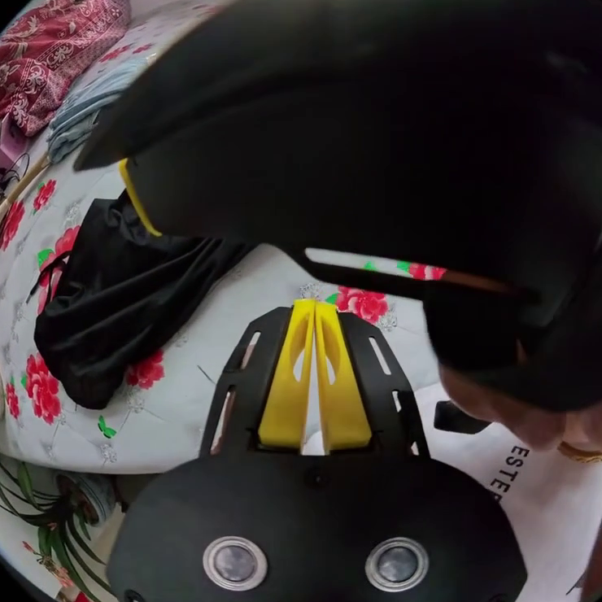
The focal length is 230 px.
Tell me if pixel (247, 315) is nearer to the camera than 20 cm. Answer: Nope
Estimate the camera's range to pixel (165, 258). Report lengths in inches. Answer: About 9.6 in.
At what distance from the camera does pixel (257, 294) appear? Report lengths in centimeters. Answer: Looks like 29.3 cm.
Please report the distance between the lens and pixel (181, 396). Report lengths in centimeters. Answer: About 25.7 cm.
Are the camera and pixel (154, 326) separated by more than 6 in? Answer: Yep
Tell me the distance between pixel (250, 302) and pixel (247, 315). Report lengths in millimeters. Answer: Around 17 mm.
